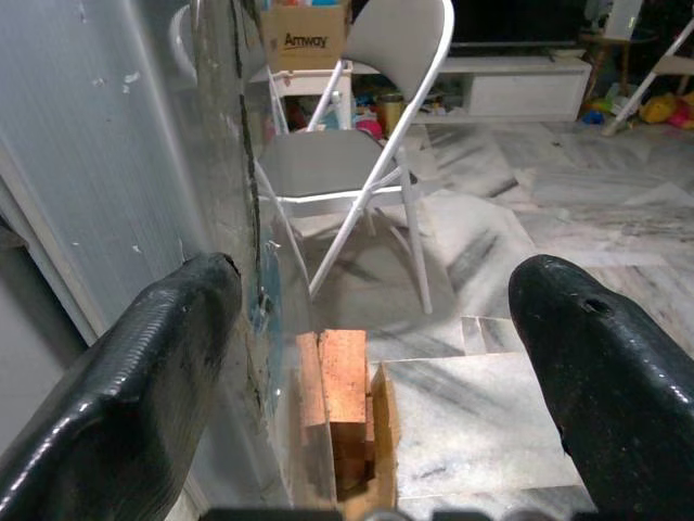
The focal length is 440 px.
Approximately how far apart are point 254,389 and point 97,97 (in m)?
0.098

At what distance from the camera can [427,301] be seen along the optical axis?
1150mm

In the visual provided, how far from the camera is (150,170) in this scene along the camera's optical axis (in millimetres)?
93

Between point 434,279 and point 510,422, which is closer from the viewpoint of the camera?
point 510,422

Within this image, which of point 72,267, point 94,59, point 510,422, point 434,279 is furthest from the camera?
point 434,279

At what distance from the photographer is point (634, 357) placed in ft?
0.209

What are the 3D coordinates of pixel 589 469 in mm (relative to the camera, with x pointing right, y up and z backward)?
(40, -35, -73)

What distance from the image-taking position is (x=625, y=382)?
2.52 inches

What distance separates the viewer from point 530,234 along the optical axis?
1466 millimetres

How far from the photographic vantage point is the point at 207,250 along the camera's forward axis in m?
0.103

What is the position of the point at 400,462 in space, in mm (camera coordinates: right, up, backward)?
(104, -403, -876)

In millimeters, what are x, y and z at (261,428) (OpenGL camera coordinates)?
(-30, -58, -153)

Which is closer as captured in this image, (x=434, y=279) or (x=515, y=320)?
(x=515, y=320)

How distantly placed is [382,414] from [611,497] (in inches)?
34.97

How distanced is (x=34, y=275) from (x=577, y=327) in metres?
0.121

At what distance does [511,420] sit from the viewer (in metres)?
0.935

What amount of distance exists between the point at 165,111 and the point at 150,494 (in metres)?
0.069

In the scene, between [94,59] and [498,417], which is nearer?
[94,59]

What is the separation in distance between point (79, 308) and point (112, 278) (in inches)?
0.58

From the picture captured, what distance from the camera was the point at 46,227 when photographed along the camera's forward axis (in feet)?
0.327

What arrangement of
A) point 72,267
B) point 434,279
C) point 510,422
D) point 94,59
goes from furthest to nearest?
point 434,279 > point 510,422 > point 72,267 > point 94,59

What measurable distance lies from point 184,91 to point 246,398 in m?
0.092

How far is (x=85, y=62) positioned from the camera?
0.083m
